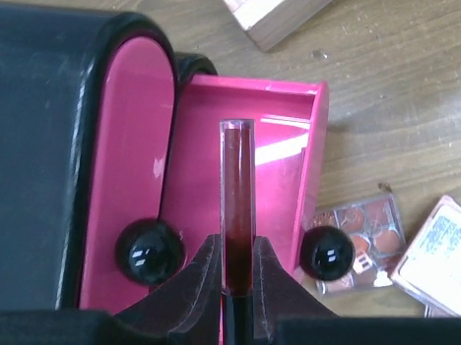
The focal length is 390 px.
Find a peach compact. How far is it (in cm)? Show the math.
Position in the image: (370, 221)
Edge pixels: (351, 203), (364, 287)
Size in the image = sqrt((364 - 351)^2 + (287 - 203)^2) = 85 px
Actual size: about 6.3 cm
Distance = focal length * actual size / size in the image = 390 * 6.3 / 85 = 28.9 cm
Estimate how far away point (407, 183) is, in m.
0.280
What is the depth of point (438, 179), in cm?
27.5
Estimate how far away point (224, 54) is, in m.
0.312
